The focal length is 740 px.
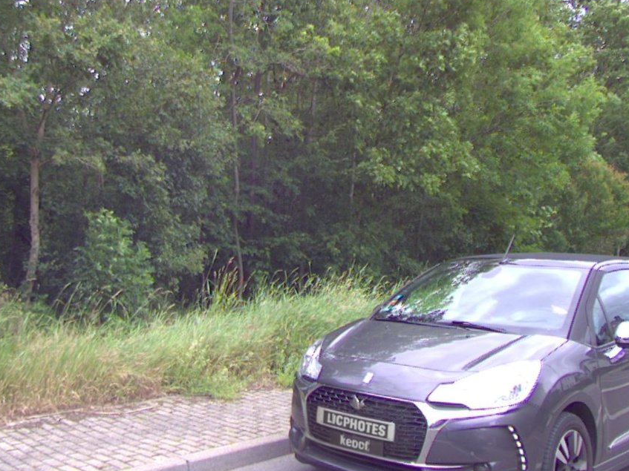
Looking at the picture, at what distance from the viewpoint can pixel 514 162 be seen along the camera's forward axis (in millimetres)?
20617

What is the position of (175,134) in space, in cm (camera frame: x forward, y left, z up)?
(1196, 229, 160)

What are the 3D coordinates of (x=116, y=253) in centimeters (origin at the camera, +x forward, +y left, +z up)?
(1107, 306, -26)

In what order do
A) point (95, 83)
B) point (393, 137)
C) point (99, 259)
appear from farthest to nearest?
1. point (393, 137)
2. point (95, 83)
3. point (99, 259)

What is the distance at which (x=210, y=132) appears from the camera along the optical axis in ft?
44.0

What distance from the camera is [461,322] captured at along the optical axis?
4896mm

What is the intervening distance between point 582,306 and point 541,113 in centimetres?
1624

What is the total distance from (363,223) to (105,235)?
11.9 meters

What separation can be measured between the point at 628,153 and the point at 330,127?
16.3m

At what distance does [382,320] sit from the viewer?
5201 millimetres

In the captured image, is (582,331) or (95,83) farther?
(95,83)

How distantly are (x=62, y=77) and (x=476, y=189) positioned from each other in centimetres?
1367

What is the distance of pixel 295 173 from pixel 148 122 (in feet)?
24.0

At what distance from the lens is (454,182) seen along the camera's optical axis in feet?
62.8

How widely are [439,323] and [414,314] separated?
1.83 feet

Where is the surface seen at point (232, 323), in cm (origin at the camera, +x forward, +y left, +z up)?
(822, 94, -95)

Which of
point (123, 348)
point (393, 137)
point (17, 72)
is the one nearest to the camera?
point (123, 348)

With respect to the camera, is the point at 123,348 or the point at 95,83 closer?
the point at 123,348

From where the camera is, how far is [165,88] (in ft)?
37.5

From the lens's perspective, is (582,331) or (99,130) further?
(99,130)

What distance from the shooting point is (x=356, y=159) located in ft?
68.6

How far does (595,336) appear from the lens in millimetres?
4724

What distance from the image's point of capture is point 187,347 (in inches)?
268
